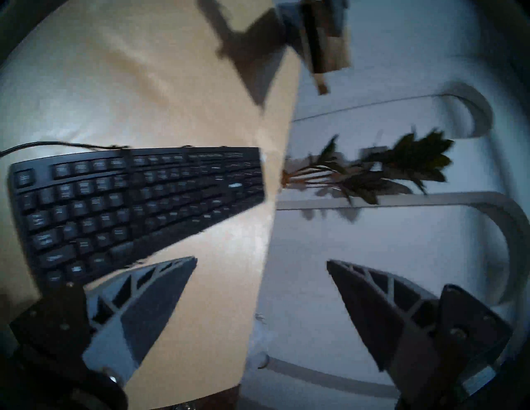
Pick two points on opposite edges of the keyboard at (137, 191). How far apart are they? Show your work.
Actual size: about 13.7 cm
Endpoints: (129, 149), (150, 254)
Size in the image = sqrt((150 - 129)^2 + (254 - 149)^2) = 107 px
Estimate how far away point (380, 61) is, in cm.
196.6
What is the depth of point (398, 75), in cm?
190.1
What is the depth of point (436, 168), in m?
1.19
